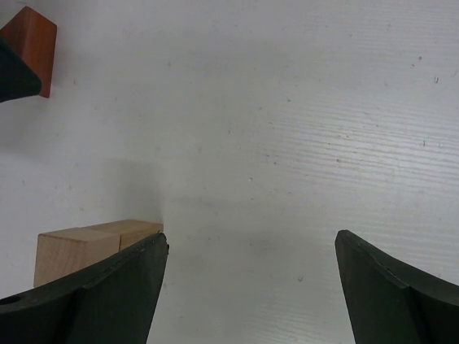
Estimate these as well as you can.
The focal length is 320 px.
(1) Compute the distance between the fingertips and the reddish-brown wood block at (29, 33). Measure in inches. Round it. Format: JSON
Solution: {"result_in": 9}
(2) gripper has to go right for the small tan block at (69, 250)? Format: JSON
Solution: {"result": false}
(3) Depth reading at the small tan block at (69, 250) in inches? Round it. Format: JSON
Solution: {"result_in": 6}
